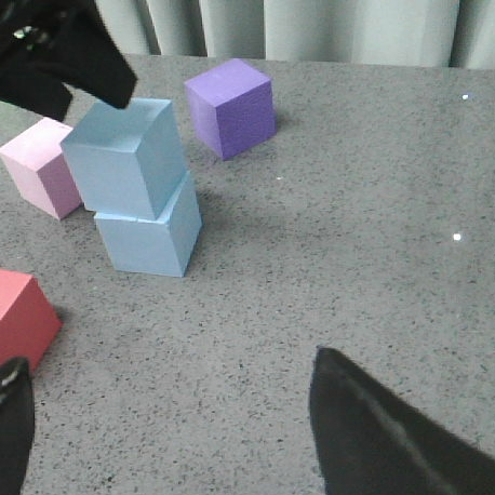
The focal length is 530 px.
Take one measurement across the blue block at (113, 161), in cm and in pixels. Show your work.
Physical size ≈ 8.5 cm
Edge pixels: (69, 165), (183, 155)
Size in the image = √((183 − 69)² + (165 − 155)²) = 114 px
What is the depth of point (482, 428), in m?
0.299
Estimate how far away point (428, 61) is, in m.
0.550
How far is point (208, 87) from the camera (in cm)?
49.2
